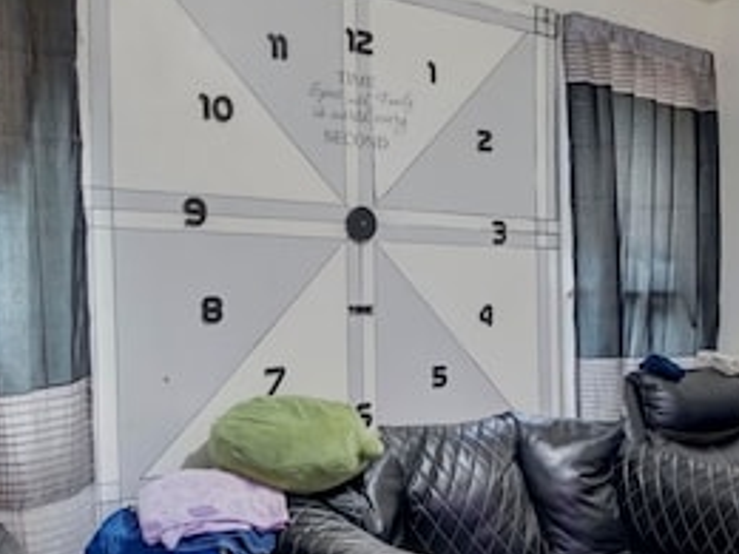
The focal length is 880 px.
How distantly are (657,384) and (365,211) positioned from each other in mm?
1498

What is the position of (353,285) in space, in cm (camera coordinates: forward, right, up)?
(299, -4, -2)

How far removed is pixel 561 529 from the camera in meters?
2.86

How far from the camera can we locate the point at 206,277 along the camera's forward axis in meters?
2.69

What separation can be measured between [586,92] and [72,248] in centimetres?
214

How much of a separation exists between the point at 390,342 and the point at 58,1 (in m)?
1.49

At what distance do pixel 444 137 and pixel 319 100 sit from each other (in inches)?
21.5

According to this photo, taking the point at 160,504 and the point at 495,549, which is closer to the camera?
the point at 160,504

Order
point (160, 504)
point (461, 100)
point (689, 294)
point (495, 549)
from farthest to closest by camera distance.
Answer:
1. point (689, 294)
2. point (461, 100)
3. point (495, 549)
4. point (160, 504)

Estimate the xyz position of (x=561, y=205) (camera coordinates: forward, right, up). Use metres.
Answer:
(3.54, 0.79, 0.30)

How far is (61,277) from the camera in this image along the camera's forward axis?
2.35 meters

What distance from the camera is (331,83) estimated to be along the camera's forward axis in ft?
9.59

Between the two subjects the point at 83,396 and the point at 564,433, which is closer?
the point at 83,396

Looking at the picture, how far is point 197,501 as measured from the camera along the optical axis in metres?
2.28

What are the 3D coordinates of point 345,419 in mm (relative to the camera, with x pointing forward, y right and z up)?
(2546, -61, -401)

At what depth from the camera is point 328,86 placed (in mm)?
2917

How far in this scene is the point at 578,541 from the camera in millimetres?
2852

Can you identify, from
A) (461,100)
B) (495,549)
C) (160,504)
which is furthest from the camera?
(461,100)

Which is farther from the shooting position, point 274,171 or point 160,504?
point 274,171

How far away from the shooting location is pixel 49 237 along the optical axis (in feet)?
7.66

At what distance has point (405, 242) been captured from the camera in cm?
311

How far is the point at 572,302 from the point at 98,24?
2071mm

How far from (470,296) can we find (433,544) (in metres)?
0.99
